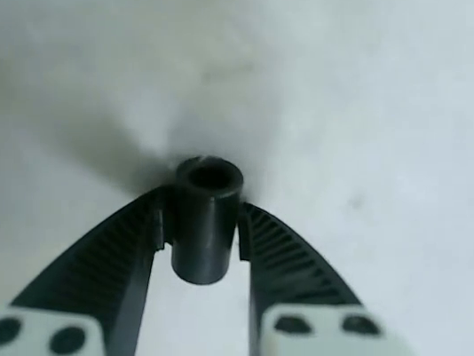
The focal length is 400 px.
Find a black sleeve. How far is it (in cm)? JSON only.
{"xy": [207, 223], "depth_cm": 12.4}
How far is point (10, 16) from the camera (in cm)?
11.4
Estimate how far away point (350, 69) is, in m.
0.120
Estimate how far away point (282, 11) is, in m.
0.112
